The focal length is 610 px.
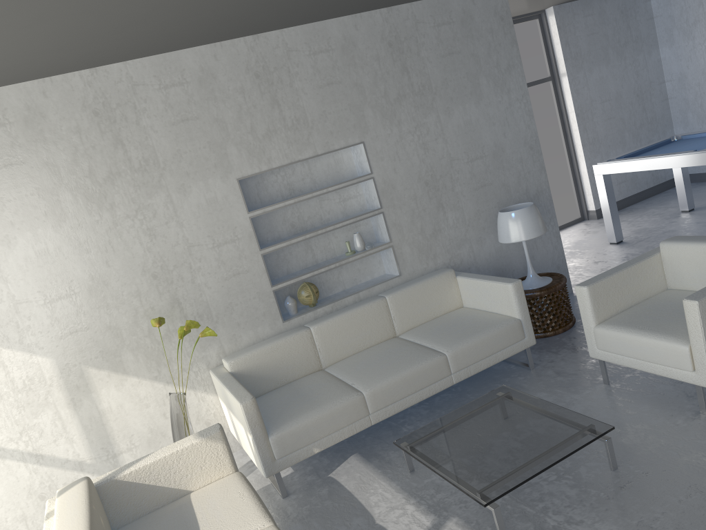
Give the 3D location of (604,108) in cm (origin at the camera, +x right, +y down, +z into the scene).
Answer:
(299, -186, 726)

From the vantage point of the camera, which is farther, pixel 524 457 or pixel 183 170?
pixel 183 170

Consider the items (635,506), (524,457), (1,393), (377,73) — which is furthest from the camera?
(377,73)

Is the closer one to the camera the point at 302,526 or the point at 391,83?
the point at 302,526

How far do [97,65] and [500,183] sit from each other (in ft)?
9.56

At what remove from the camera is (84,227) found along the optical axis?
11.6ft

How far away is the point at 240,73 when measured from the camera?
384 cm

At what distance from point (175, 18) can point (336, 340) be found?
2099mm

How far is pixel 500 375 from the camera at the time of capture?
397cm

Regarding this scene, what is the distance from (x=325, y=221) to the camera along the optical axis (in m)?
4.37

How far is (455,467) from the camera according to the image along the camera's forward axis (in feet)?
8.99

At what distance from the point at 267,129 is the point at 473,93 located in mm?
1627

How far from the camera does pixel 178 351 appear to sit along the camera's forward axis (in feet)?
11.4

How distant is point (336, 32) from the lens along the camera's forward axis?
13.4ft

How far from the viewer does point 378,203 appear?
431 centimetres

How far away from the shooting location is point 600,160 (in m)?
7.29

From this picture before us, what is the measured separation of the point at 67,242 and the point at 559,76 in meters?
5.80

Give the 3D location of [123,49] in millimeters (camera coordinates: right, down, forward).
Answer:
(-1231, -1157, 3284)

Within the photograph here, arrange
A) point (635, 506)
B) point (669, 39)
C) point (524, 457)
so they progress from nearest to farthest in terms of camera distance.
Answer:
1. point (635, 506)
2. point (524, 457)
3. point (669, 39)

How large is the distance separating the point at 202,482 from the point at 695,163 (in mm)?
4541

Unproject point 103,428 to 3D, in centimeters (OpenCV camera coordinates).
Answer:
(-149, 97, 364)

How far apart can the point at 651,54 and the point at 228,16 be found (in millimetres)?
6229
